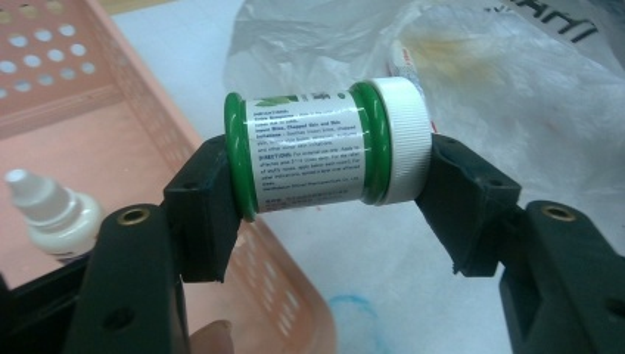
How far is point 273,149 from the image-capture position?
7.8 cm

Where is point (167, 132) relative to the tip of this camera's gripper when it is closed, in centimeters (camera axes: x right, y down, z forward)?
(-8.7, -2.1, 7.2)

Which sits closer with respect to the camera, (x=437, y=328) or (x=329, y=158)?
(x=329, y=158)

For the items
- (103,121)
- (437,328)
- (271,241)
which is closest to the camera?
(271,241)

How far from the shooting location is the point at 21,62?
0.228 m

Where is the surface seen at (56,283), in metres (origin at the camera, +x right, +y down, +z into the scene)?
(-0.049, 0.020, 0.061)

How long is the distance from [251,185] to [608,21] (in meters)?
0.330

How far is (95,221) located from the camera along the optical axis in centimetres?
15.2

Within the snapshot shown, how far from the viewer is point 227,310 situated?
18.3cm

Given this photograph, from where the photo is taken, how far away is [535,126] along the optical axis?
0.302 metres

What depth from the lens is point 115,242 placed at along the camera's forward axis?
2.42 inches

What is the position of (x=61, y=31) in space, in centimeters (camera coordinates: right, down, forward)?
(-18.3, -10.6, 23.1)

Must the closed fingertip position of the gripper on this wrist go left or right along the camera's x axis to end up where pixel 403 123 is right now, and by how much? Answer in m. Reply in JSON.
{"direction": "right", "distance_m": 0.018}

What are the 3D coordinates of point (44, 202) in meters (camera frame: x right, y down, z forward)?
(-0.110, 0.010, 0.131)

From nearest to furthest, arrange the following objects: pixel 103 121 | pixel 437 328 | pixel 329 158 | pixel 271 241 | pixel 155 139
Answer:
pixel 329 158
pixel 271 241
pixel 437 328
pixel 155 139
pixel 103 121

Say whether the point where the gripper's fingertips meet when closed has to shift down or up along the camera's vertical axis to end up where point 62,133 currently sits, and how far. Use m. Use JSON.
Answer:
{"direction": "up", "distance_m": 0.029}

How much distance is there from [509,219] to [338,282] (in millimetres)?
144

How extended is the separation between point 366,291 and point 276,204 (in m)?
0.134

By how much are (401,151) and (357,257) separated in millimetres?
142

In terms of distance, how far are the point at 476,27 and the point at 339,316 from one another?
15.09 inches

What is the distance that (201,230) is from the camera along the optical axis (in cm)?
6.6

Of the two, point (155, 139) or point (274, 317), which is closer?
point (274, 317)

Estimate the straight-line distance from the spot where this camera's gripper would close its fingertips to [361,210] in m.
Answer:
0.130

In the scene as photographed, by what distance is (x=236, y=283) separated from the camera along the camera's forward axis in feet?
0.628

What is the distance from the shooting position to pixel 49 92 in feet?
0.820

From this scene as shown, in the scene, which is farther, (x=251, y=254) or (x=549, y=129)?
(x=549, y=129)

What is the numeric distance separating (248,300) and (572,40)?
33.6 cm
